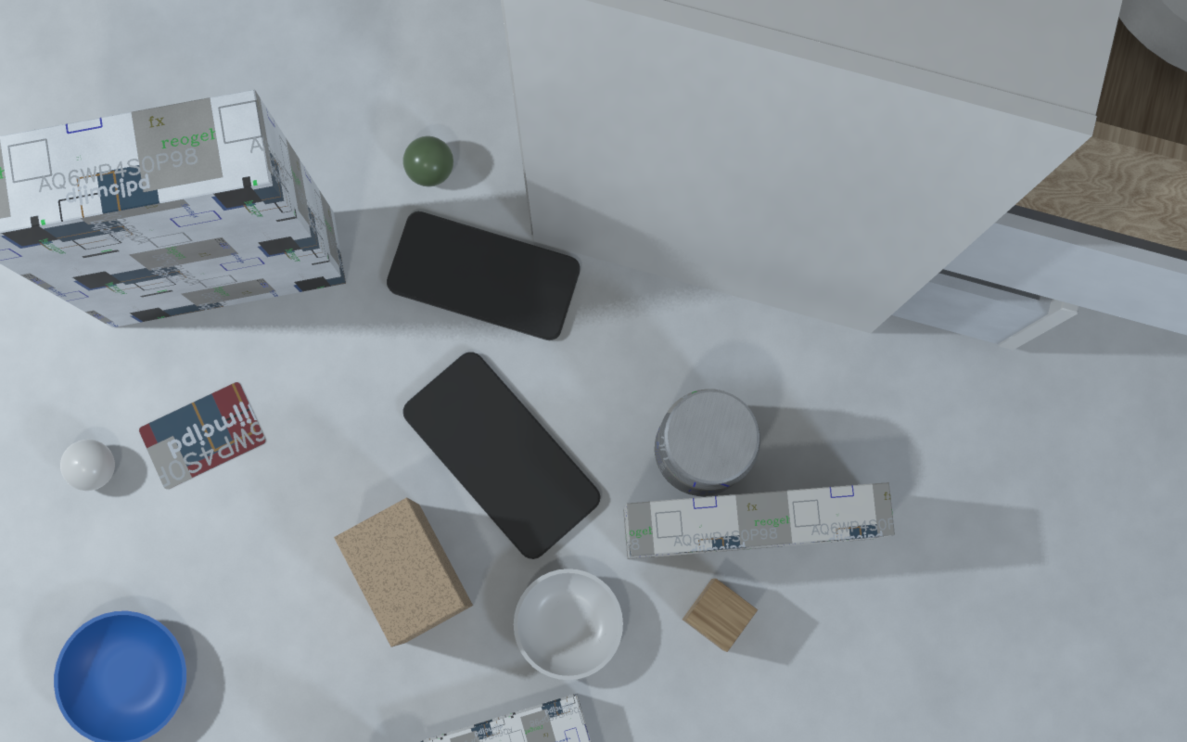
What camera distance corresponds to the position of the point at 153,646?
3.637 ft

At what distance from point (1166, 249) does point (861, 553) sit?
32.0 centimetres

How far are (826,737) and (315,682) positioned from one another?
1.281 feet

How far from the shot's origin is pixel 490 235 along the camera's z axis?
3.794 feet

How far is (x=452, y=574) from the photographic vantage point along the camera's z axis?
1.078 metres

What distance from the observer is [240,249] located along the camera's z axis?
1001 mm

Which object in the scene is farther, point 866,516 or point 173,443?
point 173,443

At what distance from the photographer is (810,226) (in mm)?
916

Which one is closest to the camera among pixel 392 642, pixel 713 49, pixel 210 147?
pixel 713 49

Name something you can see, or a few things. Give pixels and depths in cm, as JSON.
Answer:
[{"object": "bowl", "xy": [567, 624], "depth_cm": 111.5}, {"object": "phone", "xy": [483, 275], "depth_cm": 115.1}]

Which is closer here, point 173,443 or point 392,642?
point 392,642

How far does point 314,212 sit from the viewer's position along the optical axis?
3.444 ft

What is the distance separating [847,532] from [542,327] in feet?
0.936

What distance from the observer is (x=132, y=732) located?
1.087m

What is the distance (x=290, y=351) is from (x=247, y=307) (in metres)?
0.050

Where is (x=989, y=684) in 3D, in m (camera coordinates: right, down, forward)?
(0.302, 0.239, 1.116)

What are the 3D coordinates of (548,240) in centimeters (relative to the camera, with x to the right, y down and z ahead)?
(-3.5, -10.2, 114.8)

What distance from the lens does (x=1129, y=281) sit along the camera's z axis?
90.1 cm
